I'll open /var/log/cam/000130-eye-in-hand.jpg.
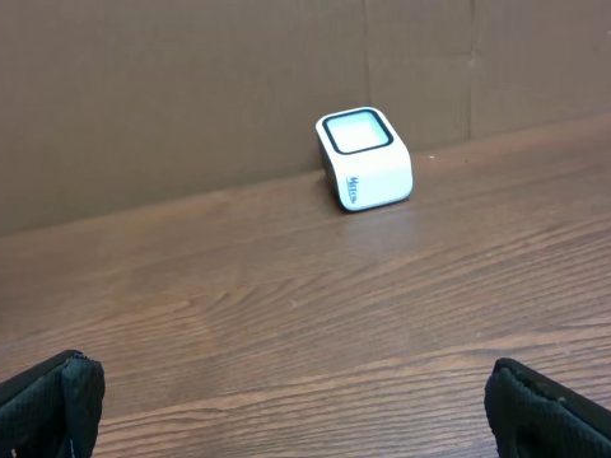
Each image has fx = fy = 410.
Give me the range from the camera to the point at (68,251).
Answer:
53.4 centimetres.
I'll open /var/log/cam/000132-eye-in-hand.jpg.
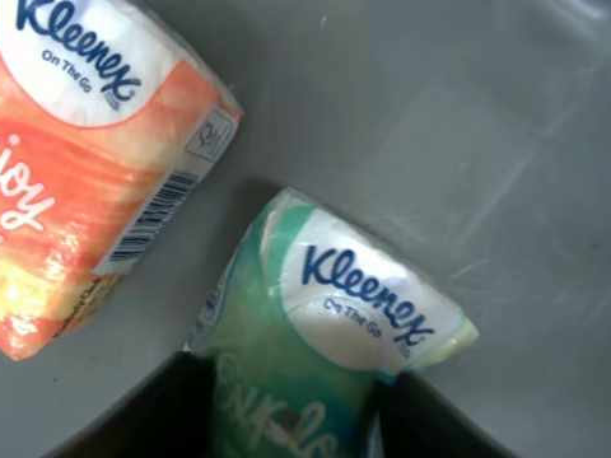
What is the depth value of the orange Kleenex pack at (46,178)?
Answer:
8.3 centimetres.
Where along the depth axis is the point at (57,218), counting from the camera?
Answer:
8.4 centimetres.
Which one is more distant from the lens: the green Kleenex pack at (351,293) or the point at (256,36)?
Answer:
The point at (256,36).
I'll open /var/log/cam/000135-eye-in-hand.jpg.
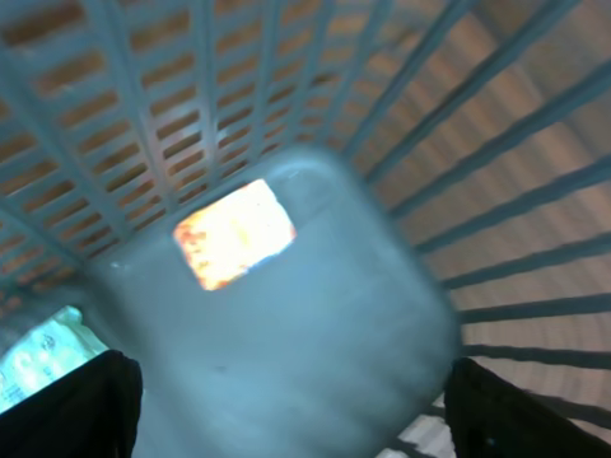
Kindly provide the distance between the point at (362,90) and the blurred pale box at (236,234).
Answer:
13.3 centimetres.
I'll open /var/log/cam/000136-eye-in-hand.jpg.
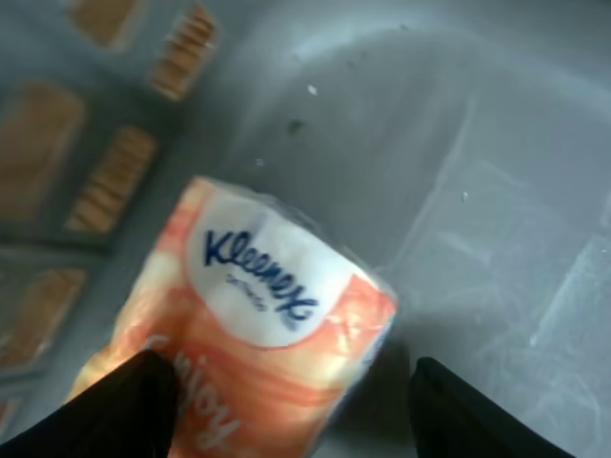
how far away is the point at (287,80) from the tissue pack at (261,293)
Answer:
6.0 centimetres.
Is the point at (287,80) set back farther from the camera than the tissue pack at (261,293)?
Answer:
Yep.
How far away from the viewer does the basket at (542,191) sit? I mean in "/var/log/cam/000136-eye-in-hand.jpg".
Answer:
10.0 centimetres.
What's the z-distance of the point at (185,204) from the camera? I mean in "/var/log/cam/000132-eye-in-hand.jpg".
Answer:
10.7 centimetres.
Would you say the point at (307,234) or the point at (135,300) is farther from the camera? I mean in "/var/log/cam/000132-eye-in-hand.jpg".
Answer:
The point at (135,300).
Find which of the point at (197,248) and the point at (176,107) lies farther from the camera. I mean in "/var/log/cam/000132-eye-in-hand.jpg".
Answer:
The point at (197,248).
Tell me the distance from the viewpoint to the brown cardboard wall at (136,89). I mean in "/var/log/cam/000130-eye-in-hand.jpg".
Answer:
56.1 centimetres.
